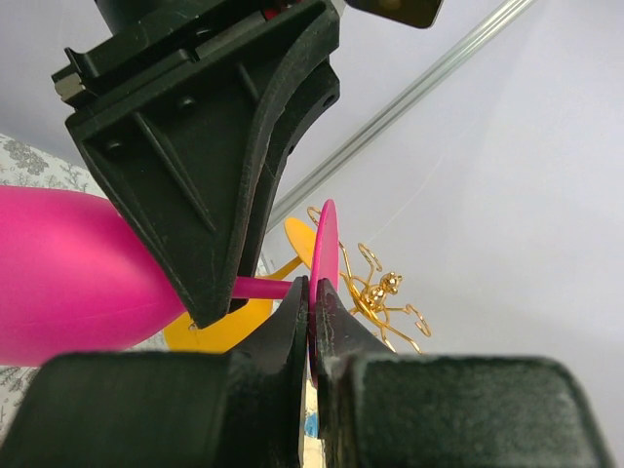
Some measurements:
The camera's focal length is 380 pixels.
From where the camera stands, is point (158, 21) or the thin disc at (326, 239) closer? point (158, 21)
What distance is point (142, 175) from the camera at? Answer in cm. around 13.8 centimetres
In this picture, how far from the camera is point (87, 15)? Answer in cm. around 54.4 centimetres
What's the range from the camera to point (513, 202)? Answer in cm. around 68.9 centimetres
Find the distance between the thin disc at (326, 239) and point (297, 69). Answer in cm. around 6.5 centimetres
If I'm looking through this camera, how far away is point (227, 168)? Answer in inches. around 5.4 inches
